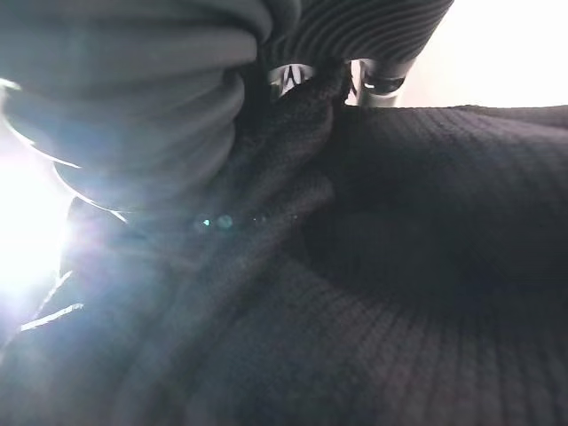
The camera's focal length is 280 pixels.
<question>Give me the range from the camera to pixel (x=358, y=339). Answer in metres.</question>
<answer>0.066m</answer>
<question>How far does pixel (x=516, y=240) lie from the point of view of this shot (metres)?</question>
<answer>0.065m</answer>
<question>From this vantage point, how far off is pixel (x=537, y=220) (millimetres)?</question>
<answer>63mm</answer>
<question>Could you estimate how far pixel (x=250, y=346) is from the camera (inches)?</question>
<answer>2.6in</answer>
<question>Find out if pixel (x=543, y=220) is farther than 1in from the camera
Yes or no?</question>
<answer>yes</answer>
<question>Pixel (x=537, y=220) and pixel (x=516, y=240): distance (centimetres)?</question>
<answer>0.6cm</answer>
